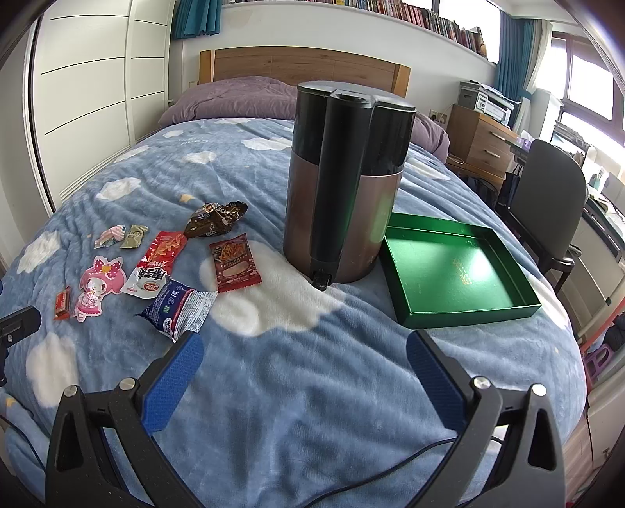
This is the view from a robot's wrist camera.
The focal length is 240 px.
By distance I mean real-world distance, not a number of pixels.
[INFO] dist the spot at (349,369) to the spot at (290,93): 1.382 meters
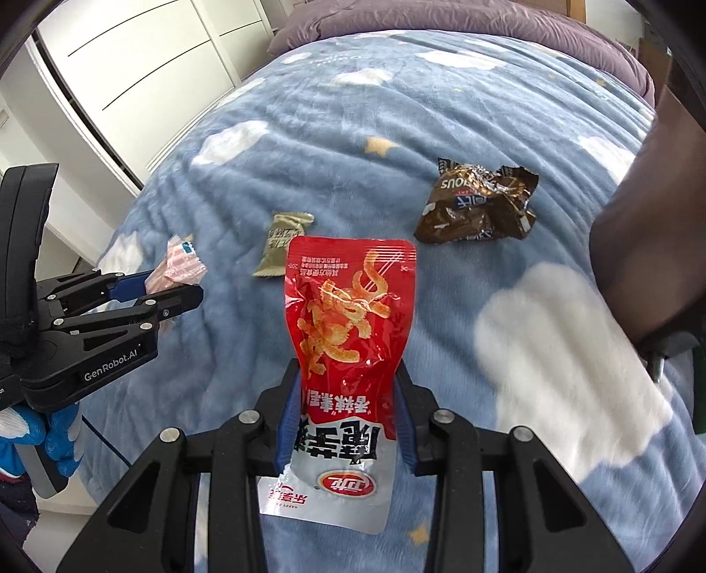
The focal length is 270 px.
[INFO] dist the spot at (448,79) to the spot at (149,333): 0.472 meters
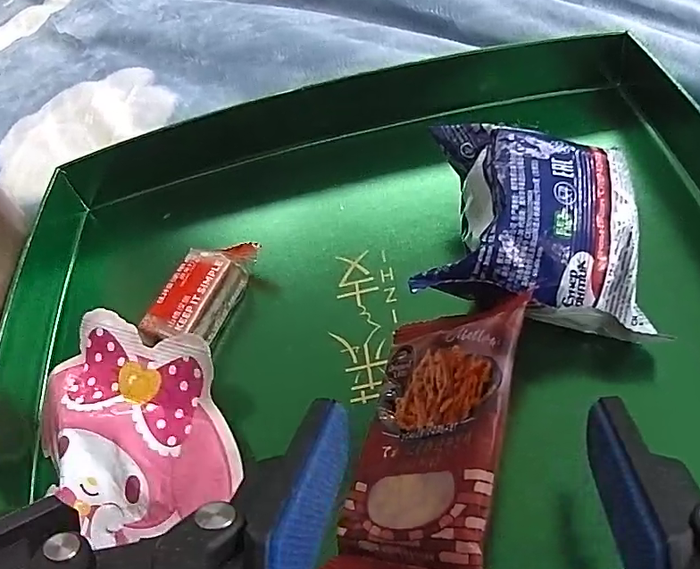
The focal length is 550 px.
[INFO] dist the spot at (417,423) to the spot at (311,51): 0.234 meters
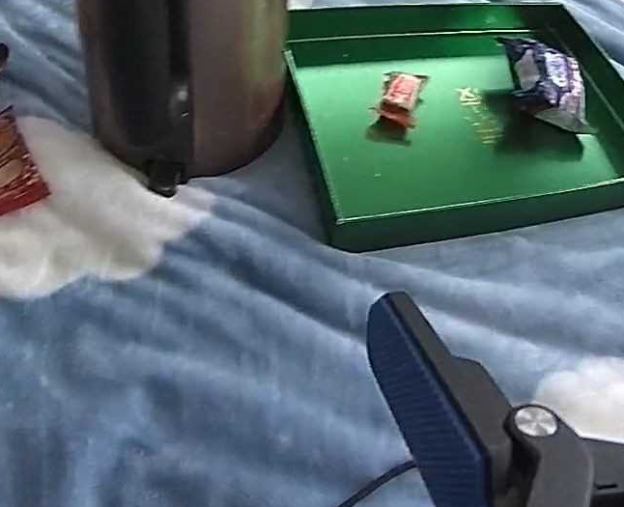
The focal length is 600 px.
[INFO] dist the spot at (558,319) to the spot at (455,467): 0.297 meters
